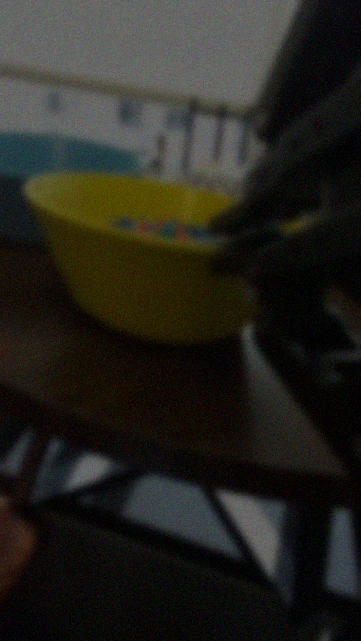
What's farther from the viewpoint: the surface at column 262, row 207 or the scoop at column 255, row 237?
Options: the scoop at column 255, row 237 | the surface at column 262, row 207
the scoop at column 255, row 237

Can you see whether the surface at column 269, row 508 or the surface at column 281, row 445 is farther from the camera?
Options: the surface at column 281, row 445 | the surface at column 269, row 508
the surface at column 269, row 508

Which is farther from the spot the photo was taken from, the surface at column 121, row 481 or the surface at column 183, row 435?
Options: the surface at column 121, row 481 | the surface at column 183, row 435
the surface at column 121, row 481

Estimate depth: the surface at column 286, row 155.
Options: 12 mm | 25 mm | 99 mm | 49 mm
99 mm

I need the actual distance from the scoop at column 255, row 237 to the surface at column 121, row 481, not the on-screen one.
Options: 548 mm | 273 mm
548 mm

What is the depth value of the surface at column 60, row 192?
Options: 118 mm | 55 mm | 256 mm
256 mm

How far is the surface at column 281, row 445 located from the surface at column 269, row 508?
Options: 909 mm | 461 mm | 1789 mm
461 mm

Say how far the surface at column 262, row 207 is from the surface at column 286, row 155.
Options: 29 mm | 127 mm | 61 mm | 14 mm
29 mm

